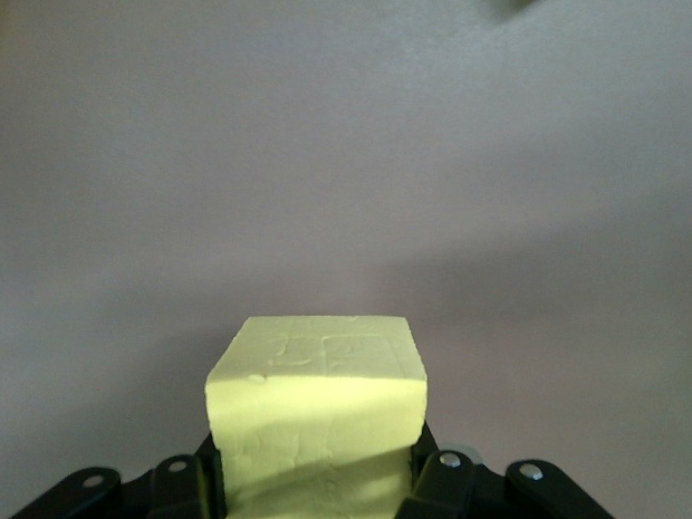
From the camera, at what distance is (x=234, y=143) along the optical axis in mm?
279

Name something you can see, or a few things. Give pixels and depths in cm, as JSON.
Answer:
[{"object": "pale yellow block", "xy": [318, 381], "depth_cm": 11.9}]

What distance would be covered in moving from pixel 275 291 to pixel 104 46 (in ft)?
0.61

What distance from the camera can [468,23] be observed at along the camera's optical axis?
0.27 metres

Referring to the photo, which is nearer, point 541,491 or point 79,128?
point 541,491

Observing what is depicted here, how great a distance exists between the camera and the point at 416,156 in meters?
0.29

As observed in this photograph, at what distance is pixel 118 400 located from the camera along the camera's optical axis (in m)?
0.31

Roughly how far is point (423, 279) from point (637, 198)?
164 mm

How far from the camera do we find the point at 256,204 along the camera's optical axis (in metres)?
0.29

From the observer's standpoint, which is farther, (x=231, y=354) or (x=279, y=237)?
(x=279, y=237)

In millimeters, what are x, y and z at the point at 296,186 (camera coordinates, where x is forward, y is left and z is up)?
(287, 33, 48)

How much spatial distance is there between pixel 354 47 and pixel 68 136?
18.9 cm

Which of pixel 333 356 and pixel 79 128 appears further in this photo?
pixel 79 128

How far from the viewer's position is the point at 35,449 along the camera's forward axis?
319 millimetres

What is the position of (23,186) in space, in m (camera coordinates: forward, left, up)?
(0.278, 0.207, 0.047)

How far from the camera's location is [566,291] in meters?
0.32

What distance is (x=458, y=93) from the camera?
0.28 m

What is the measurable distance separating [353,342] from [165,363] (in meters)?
0.21
